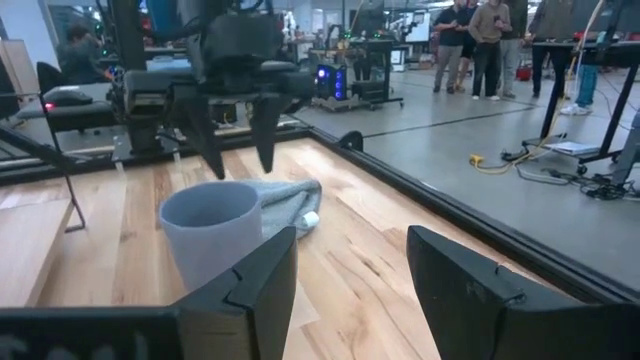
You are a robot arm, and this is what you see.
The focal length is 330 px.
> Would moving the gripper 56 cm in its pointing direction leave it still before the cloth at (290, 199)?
No
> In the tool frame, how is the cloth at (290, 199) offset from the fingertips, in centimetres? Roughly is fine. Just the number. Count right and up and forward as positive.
[-6, -14, 34]
